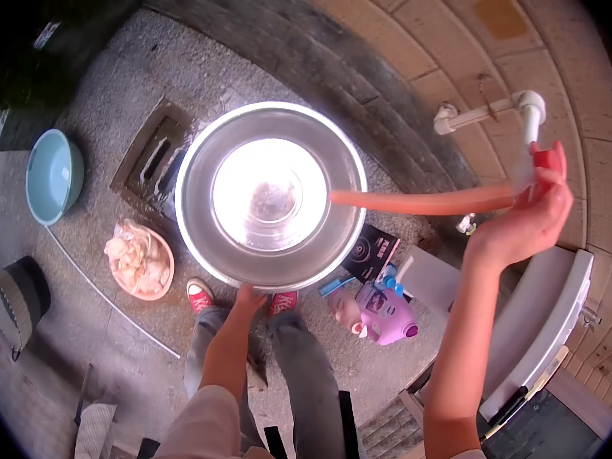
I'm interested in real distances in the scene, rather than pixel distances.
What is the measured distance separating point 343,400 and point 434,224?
32.63 inches

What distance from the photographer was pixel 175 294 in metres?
0.807

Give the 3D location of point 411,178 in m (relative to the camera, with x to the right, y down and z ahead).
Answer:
(0.367, -0.180, 0.753)

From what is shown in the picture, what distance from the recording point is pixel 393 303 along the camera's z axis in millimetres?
776

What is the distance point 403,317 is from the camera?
0.713 metres

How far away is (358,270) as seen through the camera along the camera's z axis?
75.9 cm

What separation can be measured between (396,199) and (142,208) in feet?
2.731

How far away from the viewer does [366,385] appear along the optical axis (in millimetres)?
1139

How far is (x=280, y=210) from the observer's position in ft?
2.711

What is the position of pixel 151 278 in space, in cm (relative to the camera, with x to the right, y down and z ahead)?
(-50.6, 15.6, 63.4)

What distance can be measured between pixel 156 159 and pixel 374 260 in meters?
0.832

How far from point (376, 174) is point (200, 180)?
627mm

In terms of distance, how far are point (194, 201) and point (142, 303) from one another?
548mm

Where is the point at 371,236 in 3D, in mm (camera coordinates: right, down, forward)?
(214, 23, 748)

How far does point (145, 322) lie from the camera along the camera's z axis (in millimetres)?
788

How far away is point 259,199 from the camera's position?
80.5 centimetres

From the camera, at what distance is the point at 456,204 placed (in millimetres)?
213
